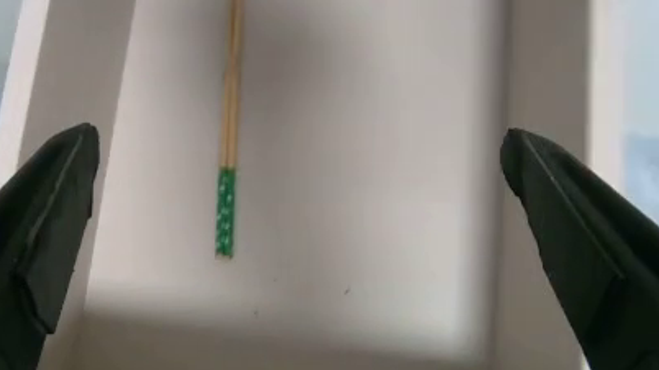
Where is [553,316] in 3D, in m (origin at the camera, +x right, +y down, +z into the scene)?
(0.130, 0.077, 0.337)

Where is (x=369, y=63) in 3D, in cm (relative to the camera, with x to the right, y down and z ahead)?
(3.2, -10.3, 45.2)

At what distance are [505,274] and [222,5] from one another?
31.3cm

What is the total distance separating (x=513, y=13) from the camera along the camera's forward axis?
41.8cm

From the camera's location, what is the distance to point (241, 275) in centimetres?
43.1

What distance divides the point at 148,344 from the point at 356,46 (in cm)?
29.6

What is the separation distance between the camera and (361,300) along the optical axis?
0.427 meters

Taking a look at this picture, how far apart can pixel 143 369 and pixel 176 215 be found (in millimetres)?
123

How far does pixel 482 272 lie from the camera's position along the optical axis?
425mm

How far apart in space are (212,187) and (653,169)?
0.635 metres

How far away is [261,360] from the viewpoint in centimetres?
41.7

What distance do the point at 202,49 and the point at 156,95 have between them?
5.7 cm

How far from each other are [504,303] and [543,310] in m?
0.055

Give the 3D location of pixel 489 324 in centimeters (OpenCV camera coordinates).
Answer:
(11.6, 10.3, 41.8)

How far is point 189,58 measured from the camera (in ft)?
1.483

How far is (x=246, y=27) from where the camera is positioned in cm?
45.4

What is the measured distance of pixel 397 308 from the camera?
42.6 centimetres

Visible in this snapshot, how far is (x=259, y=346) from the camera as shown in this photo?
0.419 m
